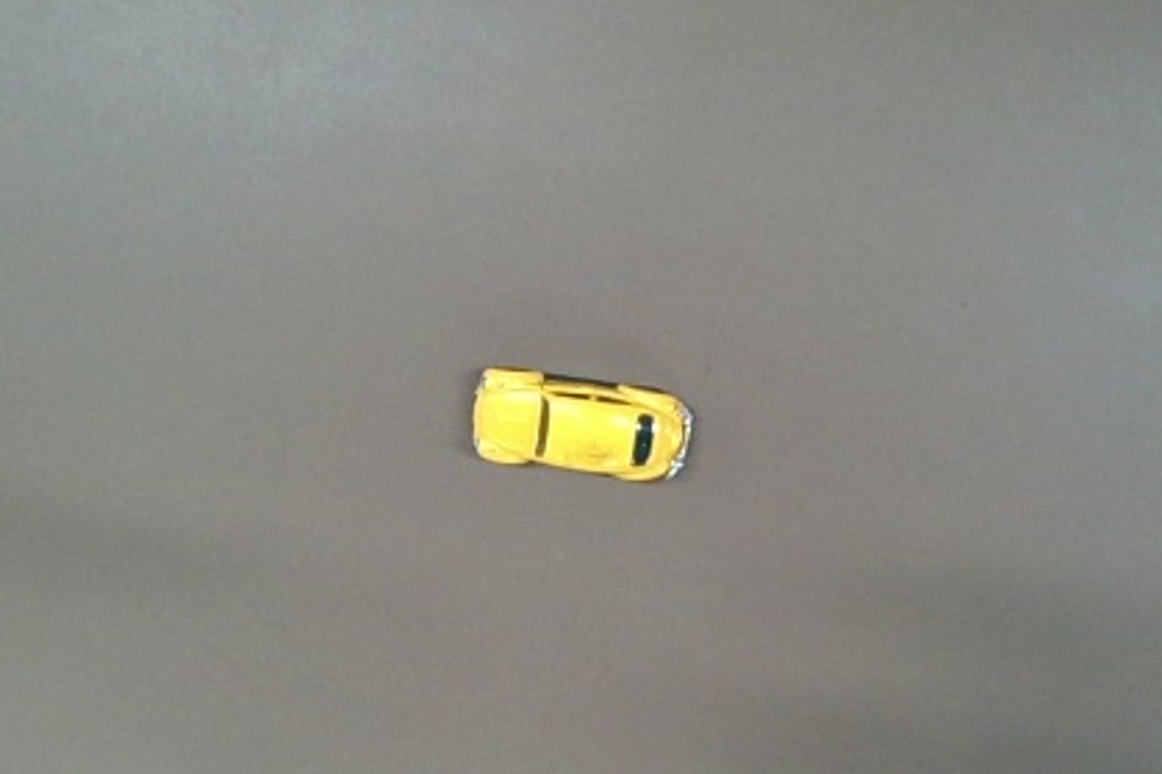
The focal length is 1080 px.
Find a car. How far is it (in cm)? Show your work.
Pixel: (578, 425)
Opposite edges: (471, 411), (691, 440)
Apparent span = sqrt((691 - 471)^2 + (440 - 411)^2) = 222 px
True span ≈ 11.0 cm
Distance = focal length * true span / apparent span = 1080 * 11.0 / 222 = 53.5 cm
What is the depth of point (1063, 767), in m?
0.576
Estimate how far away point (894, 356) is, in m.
0.538
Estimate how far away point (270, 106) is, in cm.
53.5
